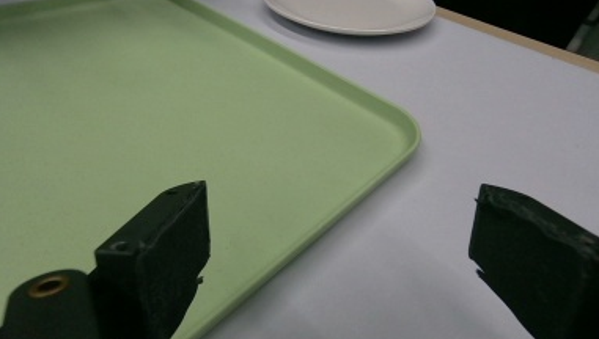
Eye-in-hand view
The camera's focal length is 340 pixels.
| camera-to-spot at pixel <535, 151> distance | 24.2 centimetres |
| real distance the spot at pixel <213, 126> to the spot at pixel <574, 113> | 29.3 centimetres |
| distance from camera to the spot at pixel <213, 126> | 24.0 centimetres |
| farther item, the spot at pixel <329, 3> vs the spot at pixel <560, 96> | the spot at pixel <329, 3> |
| the spot at pixel <554, 105> camera range | 28.7 centimetres |
| the spot at pixel <574, 113> distance from viewpoint | 27.9 centimetres |
| point-to-point distance the spot at pixel <535, 151>–the spot at pixel <40, 74> | 38.4 centimetres |
| the spot at pixel <40, 74> distance from lens | 27.6 centimetres |
